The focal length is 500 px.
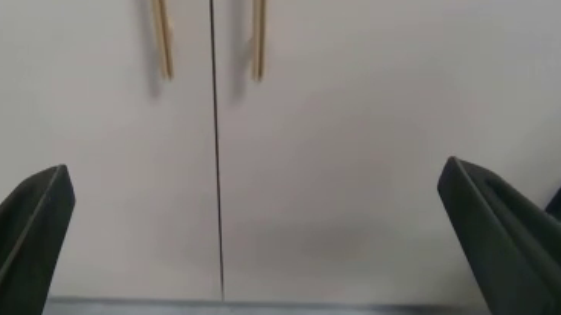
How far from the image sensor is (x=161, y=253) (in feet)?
2.13

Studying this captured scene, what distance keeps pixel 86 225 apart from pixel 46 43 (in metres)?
0.26

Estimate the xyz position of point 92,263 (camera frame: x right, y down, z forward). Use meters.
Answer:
(-0.258, 0.144, 0.656)

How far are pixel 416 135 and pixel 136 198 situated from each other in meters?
0.31

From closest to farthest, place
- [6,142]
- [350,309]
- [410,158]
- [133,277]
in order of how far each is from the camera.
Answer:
[6,142] → [410,158] → [133,277] → [350,309]

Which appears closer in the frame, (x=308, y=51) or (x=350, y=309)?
(x=308, y=51)

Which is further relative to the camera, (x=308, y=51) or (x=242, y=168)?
(x=242, y=168)

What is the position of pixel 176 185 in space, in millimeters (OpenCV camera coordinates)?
(-119, 31, 559)

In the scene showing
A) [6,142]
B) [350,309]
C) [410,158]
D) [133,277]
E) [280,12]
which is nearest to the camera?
[280,12]

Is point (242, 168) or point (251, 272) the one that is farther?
point (251, 272)

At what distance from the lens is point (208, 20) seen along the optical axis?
0.42 m

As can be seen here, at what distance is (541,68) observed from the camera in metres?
0.49

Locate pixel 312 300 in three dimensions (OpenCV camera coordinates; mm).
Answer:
(47, 218, 764)

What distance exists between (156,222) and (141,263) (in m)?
0.10

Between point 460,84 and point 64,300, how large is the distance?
2.285ft

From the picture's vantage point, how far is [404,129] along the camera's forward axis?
52.9 centimetres

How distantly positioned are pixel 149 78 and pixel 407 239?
397 mm

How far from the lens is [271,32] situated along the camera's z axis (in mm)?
433

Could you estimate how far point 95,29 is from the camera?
41.3cm

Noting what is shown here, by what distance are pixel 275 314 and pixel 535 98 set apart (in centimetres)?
53.4

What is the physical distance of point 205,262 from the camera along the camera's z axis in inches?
26.55

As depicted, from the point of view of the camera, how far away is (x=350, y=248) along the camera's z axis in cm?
67.5

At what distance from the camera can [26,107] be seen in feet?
1.51
